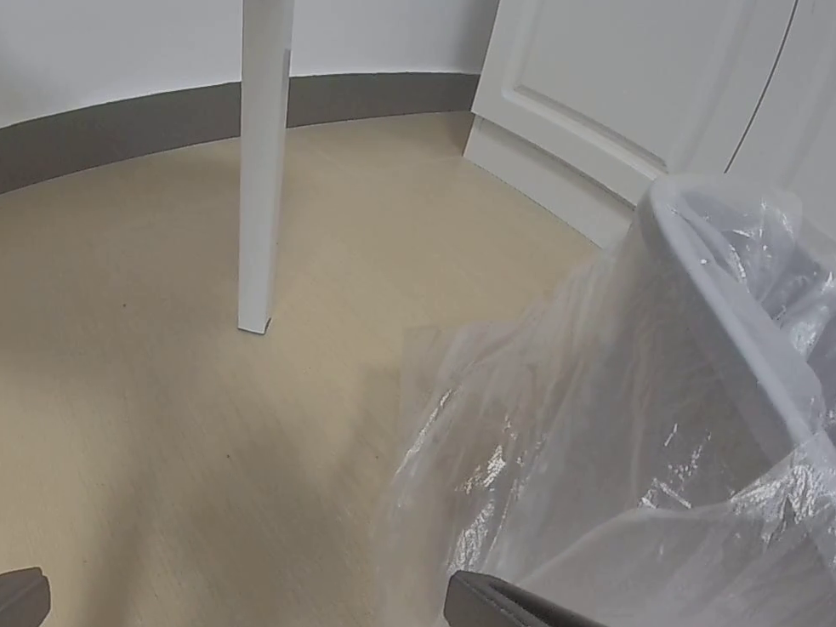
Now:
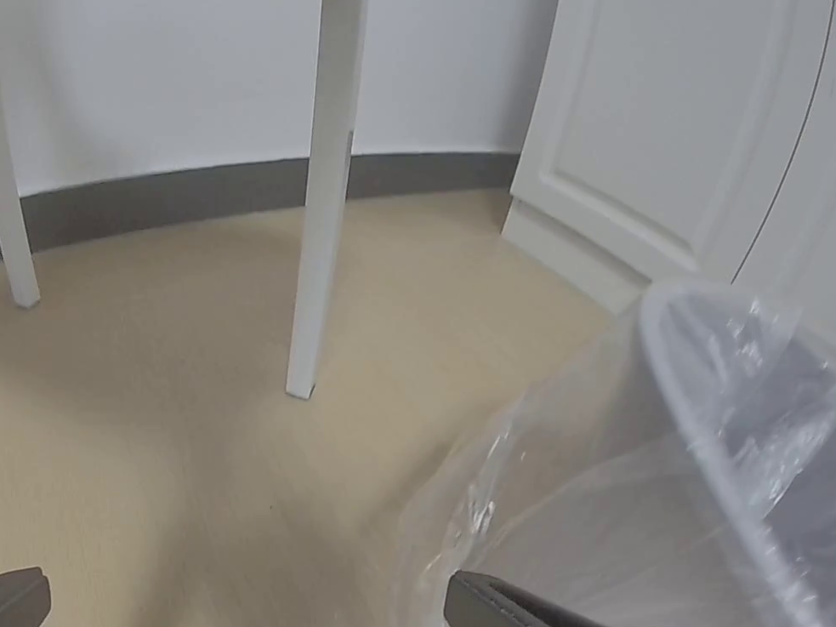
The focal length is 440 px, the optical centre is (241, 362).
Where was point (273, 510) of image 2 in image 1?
[230, 459]
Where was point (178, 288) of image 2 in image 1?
[116, 228]
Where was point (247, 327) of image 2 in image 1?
[193, 263]
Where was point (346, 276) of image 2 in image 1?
[299, 203]
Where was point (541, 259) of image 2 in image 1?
[504, 180]
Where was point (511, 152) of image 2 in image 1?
[471, 72]
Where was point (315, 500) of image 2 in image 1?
[276, 445]
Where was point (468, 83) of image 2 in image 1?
[421, 0]
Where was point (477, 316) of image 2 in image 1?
[440, 238]
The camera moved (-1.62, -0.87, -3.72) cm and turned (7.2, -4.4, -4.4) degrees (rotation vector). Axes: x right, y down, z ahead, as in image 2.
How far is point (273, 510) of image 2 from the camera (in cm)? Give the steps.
Match in image 1: (230, 459)
Lens distortion: small
Corrected for the turn = (230, 459) rotated by (-7.2, 4.4, 4.4) degrees = (254, 519)
Parallax in x = 254 - 273 = -19 px
Pixels from centre = 254 - 241 = 13 px
Depth = (focal length * move right - pixels from centre * move ahead) / parallax = (440 * (-1.62) - 13 * (-3.72)) / (-19) = (-712.8 - (-48.36)) / (-19) = -664.44 / (-19) = 35.0 cm
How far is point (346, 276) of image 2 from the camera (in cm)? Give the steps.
Match in image 1: (299, 203)
Lens distortion: small
Corrected for the turn = (299, 203) rotated by (-7.2, 4.4, 4.4) degrees = (341, 267)
Parallax in y = 267 - 276 = -9 px, too small to triangulate
Depth ≈ 61.0 cm
